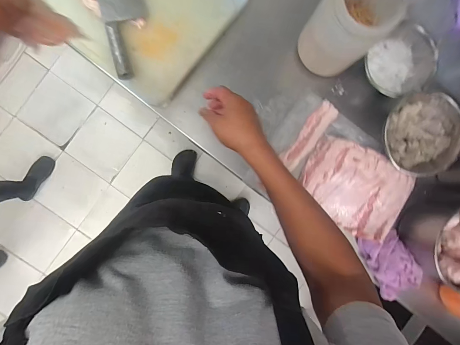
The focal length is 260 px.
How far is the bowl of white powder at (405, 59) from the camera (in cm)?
54.2
